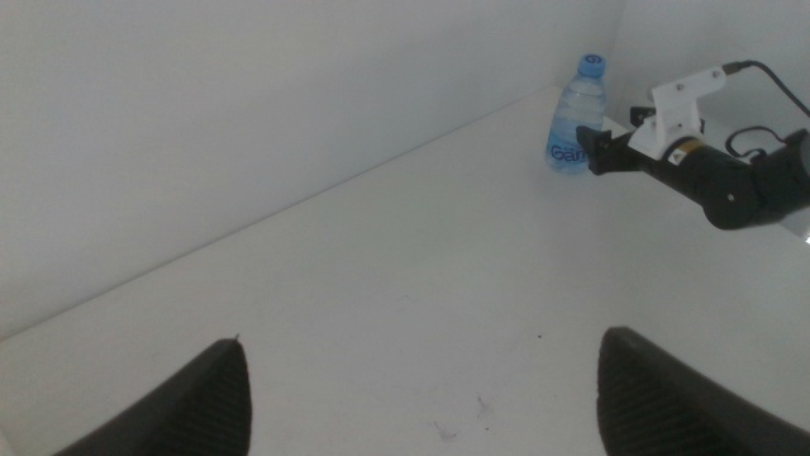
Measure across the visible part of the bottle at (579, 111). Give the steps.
Physical size ~ 16.2 cm
Edge pixels: (563, 172), (596, 54)
Size in the image = sqrt((596 - 563)**2 + (172 - 54)**2) = 123 px
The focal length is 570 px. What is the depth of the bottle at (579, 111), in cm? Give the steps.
Distance from the camera = focal length * physical size / size in the image = 570 * 16.2 / 123 = 75.1 cm
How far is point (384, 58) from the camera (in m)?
0.701
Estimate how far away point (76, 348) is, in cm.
62.7
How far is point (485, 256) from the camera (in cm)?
69.6
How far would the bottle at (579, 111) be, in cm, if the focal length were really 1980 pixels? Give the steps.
Distance from the camera = focal length * physical size / size in the image = 1980 * 16.2 / 123 = 260.8 cm
